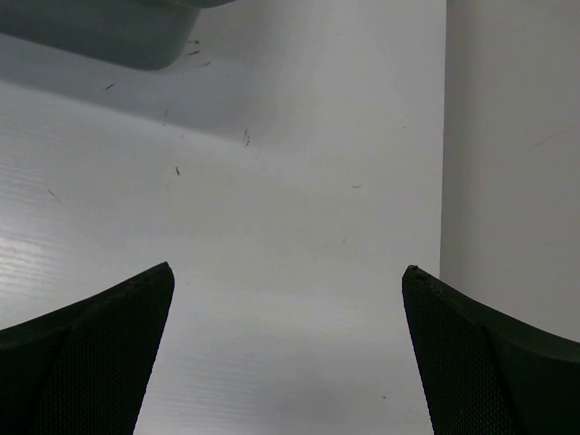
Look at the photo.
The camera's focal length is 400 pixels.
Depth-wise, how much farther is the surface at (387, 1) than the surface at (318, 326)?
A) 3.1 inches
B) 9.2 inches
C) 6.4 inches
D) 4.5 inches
D)
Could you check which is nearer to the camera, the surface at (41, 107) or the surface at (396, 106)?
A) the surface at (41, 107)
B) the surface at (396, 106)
A)
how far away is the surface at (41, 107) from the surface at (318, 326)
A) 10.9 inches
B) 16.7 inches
A)
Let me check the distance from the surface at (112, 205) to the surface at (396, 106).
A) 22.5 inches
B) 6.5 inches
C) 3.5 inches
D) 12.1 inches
D)
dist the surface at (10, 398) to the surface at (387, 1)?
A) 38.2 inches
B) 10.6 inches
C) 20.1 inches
C)
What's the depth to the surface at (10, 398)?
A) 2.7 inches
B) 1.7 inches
A)
